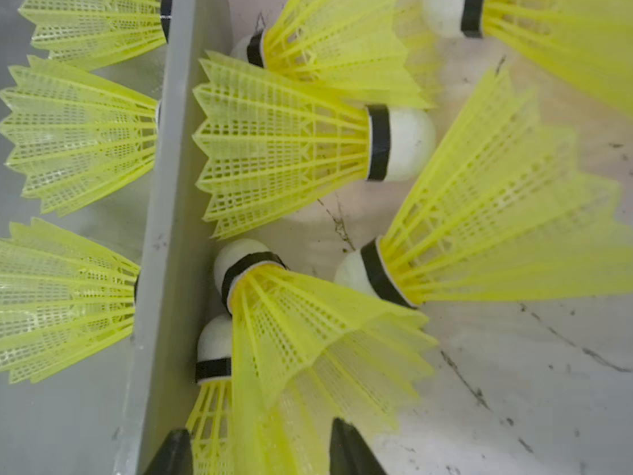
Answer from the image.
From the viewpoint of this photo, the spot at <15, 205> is 19.7 centimeters away.
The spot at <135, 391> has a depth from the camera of 10.0 centimeters.
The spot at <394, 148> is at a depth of 12.9 centimeters.
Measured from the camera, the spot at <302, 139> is 11.9 centimeters away.
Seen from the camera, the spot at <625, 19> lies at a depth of 10.3 centimeters.
